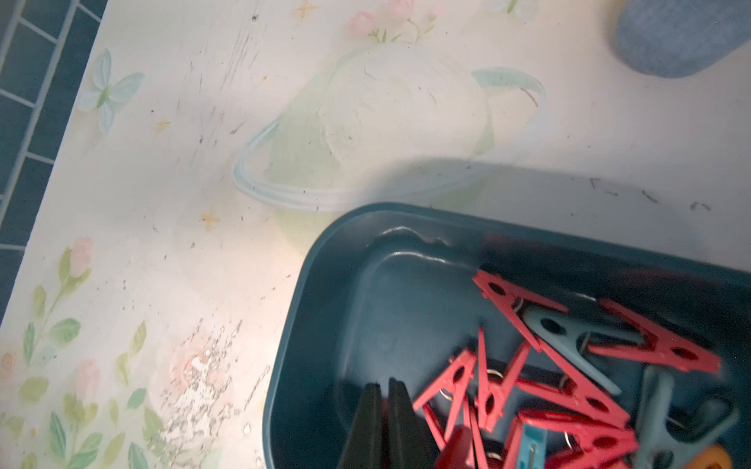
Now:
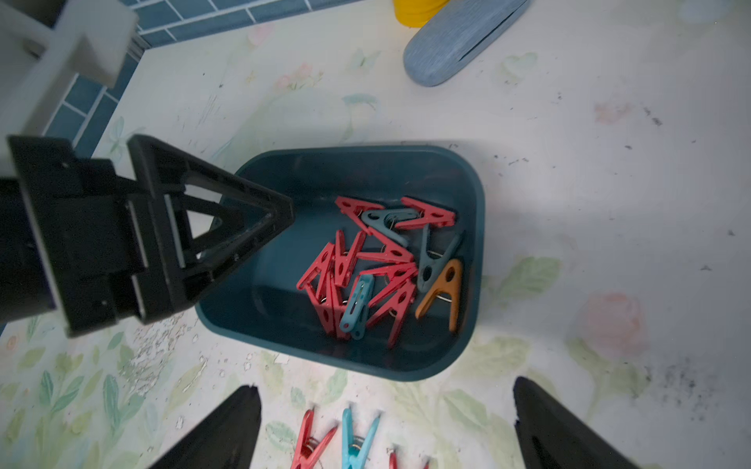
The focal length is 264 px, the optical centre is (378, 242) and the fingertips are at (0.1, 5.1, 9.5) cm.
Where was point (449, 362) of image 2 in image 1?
out of view
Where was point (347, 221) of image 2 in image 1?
[492, 312]
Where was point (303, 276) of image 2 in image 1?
[423, 397]
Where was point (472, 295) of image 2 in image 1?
out of view
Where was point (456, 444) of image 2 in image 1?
out of view
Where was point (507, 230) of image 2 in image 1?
out of view
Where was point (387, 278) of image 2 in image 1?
[575, 442]
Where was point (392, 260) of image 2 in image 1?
[588, 415]
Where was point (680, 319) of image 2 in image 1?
out of view
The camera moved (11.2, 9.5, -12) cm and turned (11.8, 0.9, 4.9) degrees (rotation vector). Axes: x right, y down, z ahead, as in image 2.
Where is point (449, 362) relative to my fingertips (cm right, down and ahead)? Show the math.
Same point in image 1: out of view, so can't triangulate
Depth by eye ≈ 16.4 cm
Right of the camera ≈ 4.4 cm
Down from the camera ≈ 6.9 cm
Offset = (right, down, depth) − fingertips = (4.4, 6.9, 16.4) − (0.1, 5.1, 9.5) = (4.3, 1.8, 6.9) cm
Is that point where the fingertips would close? no
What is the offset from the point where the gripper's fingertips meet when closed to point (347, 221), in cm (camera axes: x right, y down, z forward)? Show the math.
Same point in image 1: (492, 312)
Lens distortion: small
Corrected for the turn = (492, 312) rotated by (-11.8, -0.9, -4.9) degrees = (504, 363)
Shift in x = 504 − 347 = 157 px
Pixels from centre = 504 − 378 = 126 px
Depth = (focal length × move right − pixels from centre × move ahead) ÷ shift = (264 × 11.2 − 126 × (-12)) ÷ 157 = (2956.8 − (-1512)) ÷ 157 = 4468.8 ÷ 157 = 28.5 cm
Right of the camera ≈ -3.3 cm
Down from the camera ≈ -2.1 cm
Offset = (right, down, depth) − fingertips = (-3.3, -2.1, 28.5) − (0.1, 5.1, 9.5) = (-3.4, -7.2, 19.0) cm
Is that point where the fingertips would close? no
